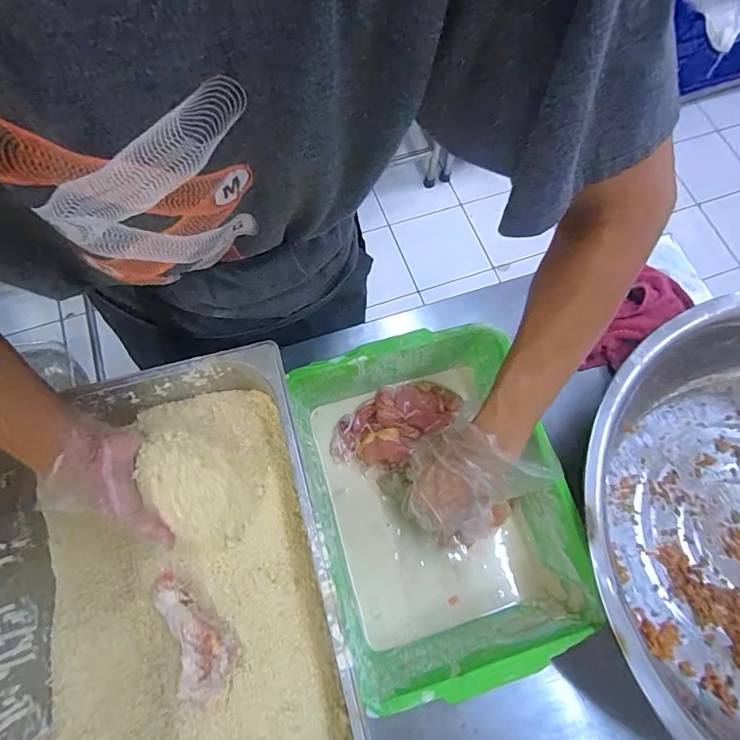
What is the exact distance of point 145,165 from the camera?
23.4cm

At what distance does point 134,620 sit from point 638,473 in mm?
652

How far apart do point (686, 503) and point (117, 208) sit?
72.2 cm

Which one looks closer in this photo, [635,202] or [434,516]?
[635,202]

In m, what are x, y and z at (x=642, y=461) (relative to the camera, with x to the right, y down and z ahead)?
(0.379, 0.127, 0.622)

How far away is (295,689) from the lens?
1.569ft

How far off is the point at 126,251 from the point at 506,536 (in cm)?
52.1

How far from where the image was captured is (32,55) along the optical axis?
0.168m

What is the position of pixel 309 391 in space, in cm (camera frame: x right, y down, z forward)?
(-7.5, 2.6, 54.8)

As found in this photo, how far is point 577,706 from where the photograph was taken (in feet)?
1.781

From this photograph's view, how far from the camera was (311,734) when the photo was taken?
0.463m

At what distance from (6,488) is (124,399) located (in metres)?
0.150

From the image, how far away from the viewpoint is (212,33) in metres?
0.185

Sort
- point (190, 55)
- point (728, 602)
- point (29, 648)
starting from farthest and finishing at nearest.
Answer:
point (728, 602) > point (29, 648) > point (190, 55)

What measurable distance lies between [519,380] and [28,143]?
0.371m

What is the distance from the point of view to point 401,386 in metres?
0.609

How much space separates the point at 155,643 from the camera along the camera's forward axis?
19.29 inches

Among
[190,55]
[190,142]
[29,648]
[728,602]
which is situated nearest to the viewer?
[190,55]

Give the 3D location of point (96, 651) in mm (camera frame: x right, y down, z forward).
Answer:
(-288, 297, 472)

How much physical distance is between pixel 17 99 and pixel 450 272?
1.919 ft

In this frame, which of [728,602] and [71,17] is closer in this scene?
[71,17]

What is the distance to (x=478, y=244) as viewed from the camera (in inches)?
26.44

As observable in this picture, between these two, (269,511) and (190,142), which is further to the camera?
(269,511)
